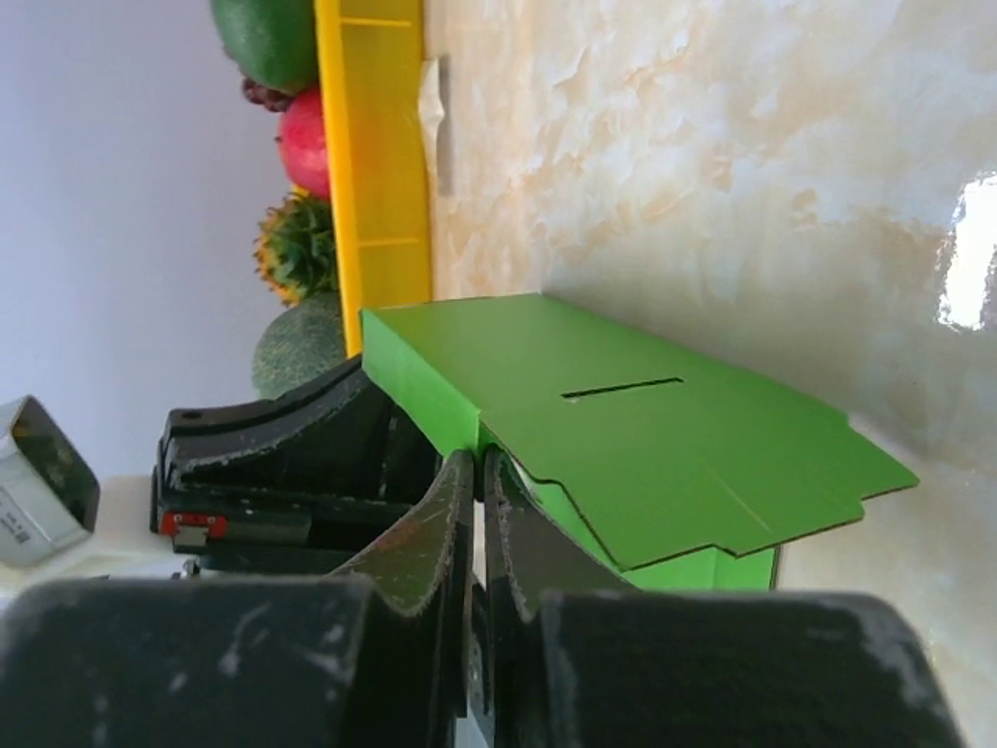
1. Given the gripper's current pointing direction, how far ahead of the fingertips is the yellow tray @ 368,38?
28.4 cm
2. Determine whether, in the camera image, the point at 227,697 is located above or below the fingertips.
Below
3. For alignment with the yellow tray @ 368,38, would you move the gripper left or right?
Left
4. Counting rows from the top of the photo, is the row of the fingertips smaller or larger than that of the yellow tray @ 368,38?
Larger
